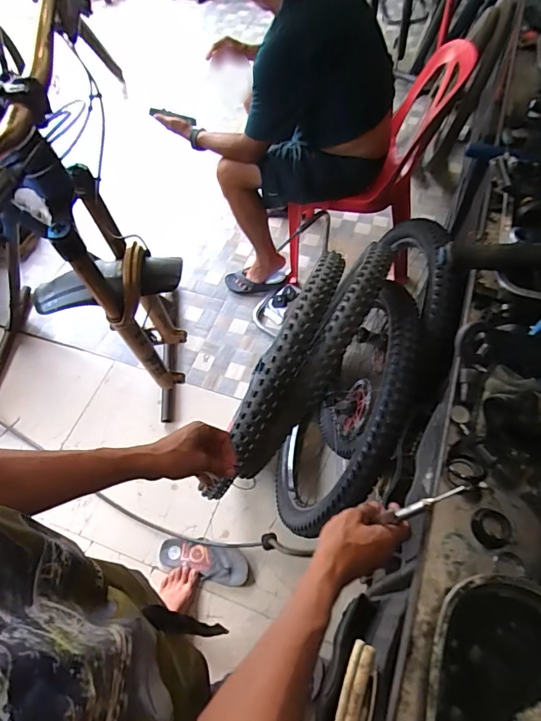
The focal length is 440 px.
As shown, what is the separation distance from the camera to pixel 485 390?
0.582 m

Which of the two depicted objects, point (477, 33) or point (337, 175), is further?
point (477, 33)

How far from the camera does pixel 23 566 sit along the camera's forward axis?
331 mm

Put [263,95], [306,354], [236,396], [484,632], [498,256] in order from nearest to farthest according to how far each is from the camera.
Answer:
1. [484,632]
2. [498,256]
3. [306,354]
4. [263,95]
5. [236,396]

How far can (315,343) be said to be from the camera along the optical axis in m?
0.885

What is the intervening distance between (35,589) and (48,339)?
5.391ft

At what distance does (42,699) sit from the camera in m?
0.233

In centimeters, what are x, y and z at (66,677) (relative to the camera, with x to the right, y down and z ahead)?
(-12.1, 18.8, 26.1)

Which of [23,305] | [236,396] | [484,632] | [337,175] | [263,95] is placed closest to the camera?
[484,632]

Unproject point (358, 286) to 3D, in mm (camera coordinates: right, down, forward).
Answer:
(187, -157, 933)

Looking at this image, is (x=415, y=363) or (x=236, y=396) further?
(x=236, y=396)

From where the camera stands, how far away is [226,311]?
181.8 cm

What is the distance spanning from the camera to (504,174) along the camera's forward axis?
673mm

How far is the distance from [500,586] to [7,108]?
832mm

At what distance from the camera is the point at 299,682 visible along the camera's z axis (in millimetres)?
384

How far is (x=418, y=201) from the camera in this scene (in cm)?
209.9

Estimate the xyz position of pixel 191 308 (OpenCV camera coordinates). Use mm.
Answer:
(-329, -218, 1840)

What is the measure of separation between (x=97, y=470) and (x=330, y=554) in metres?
0.289

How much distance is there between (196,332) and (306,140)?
2.664ft

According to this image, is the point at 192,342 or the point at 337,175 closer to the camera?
the point at 337,175

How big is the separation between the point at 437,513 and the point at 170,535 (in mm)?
1040

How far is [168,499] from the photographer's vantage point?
1.426m

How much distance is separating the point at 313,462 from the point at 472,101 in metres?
1.656
